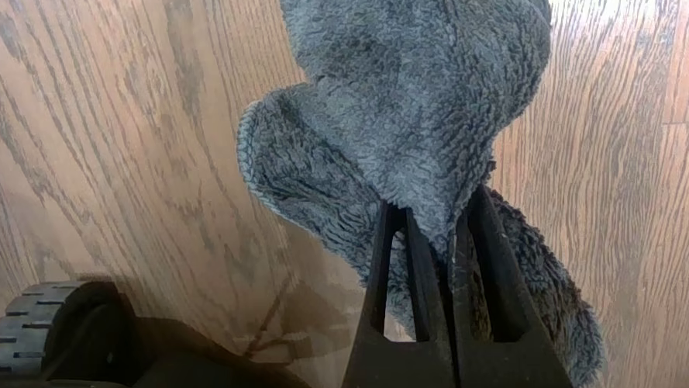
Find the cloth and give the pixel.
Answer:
(406, 77)

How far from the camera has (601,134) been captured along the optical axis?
43.4 cm

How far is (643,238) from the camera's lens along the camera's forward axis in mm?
476

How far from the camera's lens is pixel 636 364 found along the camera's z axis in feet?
1.781

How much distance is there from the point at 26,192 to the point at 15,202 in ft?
0.061

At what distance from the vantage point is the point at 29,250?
558 mm

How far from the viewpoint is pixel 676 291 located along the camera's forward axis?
49.9 cm

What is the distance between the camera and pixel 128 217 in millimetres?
528

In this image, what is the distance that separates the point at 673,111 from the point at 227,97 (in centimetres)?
40.2

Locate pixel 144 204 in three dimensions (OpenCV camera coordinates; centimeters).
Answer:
(-19.9, 1.2, 51.9)

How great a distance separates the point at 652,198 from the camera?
456 millimetres

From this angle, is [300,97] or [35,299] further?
[35,299]

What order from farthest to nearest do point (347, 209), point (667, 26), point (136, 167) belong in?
point (136, 167)
point (667, 26)
point (347, 209)

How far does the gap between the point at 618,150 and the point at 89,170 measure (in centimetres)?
51.0

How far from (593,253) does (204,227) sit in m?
0.400

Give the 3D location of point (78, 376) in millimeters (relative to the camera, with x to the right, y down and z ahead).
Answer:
(-246, 171, 480)

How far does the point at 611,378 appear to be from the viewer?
55.4cm
